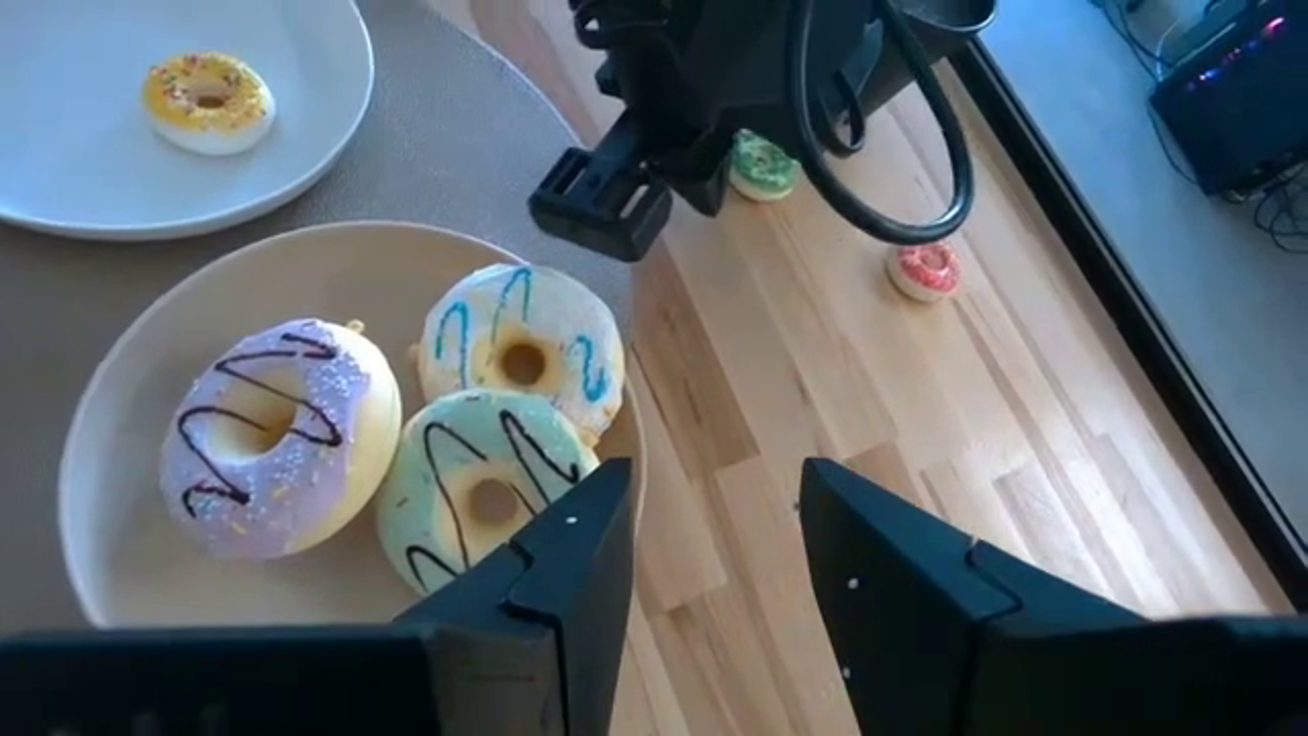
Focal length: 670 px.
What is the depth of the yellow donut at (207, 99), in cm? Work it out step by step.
Physical size ≈ 4.5 cm
Opposite edges: (208, 54), (208, 154)
Size in pixels = 154 − 54 = 100 px
Distance from the camera = focal length × physical size / size in pixels = 670 × 4.5 / 100 = 30.1 cm
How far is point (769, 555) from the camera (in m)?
0.316
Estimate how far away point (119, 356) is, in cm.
22.8
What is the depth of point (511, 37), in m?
0.387
